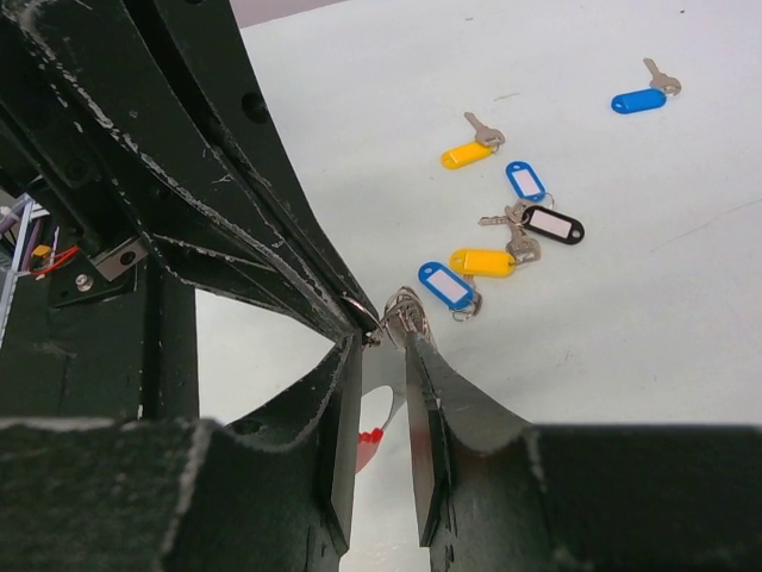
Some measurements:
Going to the small silver key at 662,82 and then back again, does the gripper move rightward first, in the camera's view?
=> Yes
If someone wants to set a spoon beside the small silver key at 662,82 on the same side as the gripper, which side, left or right, in the camera's view should they use?
=> Left
